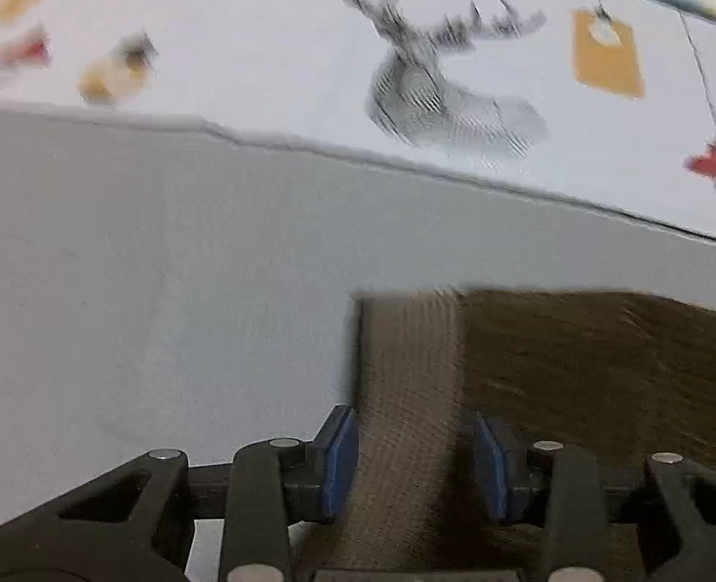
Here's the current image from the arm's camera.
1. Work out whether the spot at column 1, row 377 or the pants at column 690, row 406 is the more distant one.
The spot at column 1, row 377.
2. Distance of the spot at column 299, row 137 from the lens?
34.3 centimeters.
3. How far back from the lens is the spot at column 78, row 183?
32.9 centimeters.
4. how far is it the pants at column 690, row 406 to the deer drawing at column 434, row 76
28.0 centimeters.
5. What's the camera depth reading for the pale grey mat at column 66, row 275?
29.5 centimeters.
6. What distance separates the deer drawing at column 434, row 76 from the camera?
37.2 centimeters.
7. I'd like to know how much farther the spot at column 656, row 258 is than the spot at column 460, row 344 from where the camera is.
8.4 centimeters.
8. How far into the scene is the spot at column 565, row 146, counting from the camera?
34.1 centimeters.
